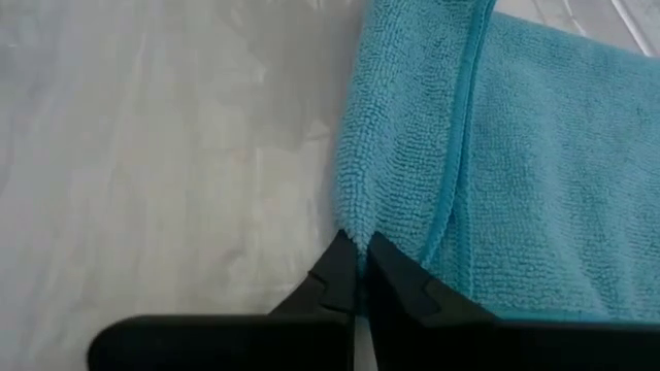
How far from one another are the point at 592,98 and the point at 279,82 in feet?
0.493

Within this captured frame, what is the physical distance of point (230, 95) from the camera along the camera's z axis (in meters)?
0.115

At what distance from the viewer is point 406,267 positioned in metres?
0.079

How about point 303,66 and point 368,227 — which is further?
point 303,66

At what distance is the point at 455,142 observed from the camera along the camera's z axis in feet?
0.430

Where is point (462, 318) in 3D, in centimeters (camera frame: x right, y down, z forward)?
(2.3, 2.3, 5.7)

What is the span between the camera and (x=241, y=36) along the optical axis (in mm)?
125

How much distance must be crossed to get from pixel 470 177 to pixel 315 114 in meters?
0.064

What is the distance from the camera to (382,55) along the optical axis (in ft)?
0.425

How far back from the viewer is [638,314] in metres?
0.122

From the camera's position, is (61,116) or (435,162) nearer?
(61,116)

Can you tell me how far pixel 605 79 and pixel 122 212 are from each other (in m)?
0.217

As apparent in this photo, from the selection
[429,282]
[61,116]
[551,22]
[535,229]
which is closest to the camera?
[429,282]

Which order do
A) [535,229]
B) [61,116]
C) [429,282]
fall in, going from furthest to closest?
[535,229], [61,116], [429,282]

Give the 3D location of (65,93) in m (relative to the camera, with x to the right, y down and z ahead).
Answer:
(-0.080, -0.028, 0.101)

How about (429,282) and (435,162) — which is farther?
(435,162)

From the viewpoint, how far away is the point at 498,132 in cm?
13.9

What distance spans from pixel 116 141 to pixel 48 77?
30 mm

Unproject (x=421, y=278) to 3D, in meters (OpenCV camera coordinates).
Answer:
(0.020, 0.020, 0.073)

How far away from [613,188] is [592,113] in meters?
0.038

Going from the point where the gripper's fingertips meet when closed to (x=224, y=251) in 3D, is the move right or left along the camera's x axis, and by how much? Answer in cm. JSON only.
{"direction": "left", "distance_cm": 4.1}

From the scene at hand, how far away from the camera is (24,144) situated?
0.304 ft

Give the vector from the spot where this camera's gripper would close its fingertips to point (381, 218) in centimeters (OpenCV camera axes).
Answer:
(0.7, -0.8, 0.3)

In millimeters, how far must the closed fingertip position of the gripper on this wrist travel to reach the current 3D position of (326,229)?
13

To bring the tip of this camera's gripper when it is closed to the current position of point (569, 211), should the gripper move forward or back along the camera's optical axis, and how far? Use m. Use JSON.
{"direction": "forward", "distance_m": 0.025}

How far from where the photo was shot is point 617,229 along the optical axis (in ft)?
0.441

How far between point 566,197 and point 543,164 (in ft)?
0.053
